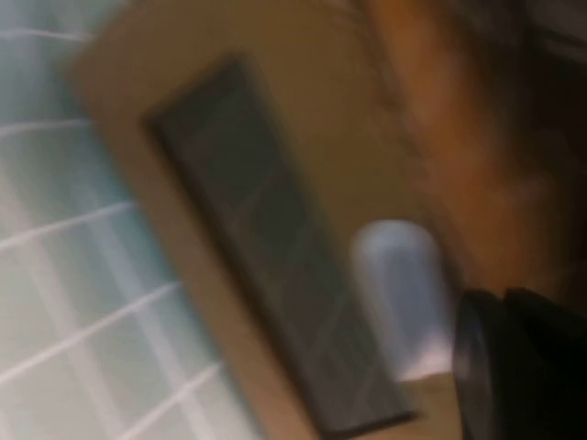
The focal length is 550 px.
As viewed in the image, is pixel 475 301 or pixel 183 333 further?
pixel 183 333

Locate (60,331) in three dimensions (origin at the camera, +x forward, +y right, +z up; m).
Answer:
(0.251, -0.101, -0.047)

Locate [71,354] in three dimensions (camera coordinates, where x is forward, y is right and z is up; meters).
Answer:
(0.251, -0.097, -0.058)

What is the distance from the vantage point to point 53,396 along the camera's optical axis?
0.779ft

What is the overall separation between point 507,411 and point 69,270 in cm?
24.8

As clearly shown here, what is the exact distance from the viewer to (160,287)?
0.990 feet

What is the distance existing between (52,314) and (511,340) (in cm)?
21.9

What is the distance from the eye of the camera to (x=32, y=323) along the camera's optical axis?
0.242 metres

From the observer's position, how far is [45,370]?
23.9 centimetres

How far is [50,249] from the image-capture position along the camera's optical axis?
0.262 meters

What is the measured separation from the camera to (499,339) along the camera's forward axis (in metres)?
0.083

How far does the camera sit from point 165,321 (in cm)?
29.8

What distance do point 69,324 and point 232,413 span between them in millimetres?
102

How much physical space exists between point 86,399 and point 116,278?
61 mm

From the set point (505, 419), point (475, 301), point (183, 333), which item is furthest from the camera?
point (183, 333)

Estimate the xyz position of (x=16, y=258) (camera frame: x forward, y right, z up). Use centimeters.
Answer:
(24.8, -12.0, -1.5)

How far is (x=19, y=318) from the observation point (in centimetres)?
23.9

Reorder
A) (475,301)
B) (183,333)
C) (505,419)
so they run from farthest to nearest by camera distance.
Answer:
(183,333) > (475,301) > (505,419)

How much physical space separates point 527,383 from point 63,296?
0.233m

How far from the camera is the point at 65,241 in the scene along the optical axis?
10.59 inches
